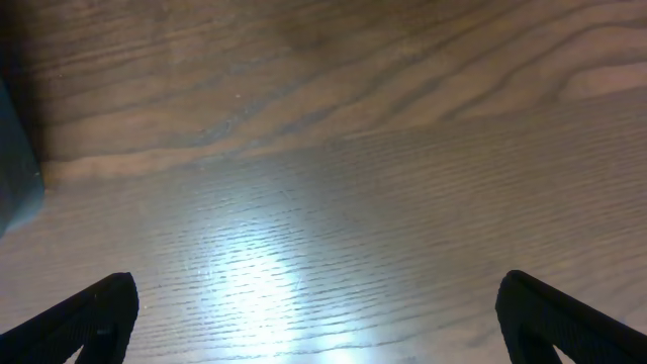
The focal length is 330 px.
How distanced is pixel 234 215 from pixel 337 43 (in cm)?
14.0

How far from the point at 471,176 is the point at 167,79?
22.1 cm

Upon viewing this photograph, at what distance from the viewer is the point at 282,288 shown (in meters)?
0.252

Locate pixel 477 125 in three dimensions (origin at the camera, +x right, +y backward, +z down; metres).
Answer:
(0.107, -0.223, -0.037)

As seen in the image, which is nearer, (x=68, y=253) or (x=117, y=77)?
(x=117, y=77)

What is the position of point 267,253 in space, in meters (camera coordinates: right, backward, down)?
(-0.040, -0.246, 0.054)

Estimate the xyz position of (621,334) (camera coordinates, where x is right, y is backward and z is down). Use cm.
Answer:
(5.8, -6.3, 3.0)

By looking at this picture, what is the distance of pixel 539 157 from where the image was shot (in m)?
0.226

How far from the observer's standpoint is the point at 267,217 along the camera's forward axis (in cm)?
24.0

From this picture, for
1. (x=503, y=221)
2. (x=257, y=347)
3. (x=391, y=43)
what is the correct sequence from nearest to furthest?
1. (x=391, y=43)
2. (x=503, y=221)
3. (x=257, y=347)

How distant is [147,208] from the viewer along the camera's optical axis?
0.241 metres

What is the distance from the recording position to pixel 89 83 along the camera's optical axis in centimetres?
22.3

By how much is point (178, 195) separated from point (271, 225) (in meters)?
0.071

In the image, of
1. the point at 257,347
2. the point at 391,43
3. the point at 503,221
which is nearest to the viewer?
the point at 391,43

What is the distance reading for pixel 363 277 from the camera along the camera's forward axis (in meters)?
0.248

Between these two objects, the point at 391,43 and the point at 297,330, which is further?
the point at 297,330

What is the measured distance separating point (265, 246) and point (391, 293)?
0.103 metres

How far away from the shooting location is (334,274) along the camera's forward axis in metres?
0.248

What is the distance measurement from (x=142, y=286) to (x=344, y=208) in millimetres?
168

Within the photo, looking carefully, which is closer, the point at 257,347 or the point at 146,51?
the point at 146,51

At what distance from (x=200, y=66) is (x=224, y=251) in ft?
0.436

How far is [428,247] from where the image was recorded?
0.795 feet

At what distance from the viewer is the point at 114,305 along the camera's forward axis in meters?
0.071
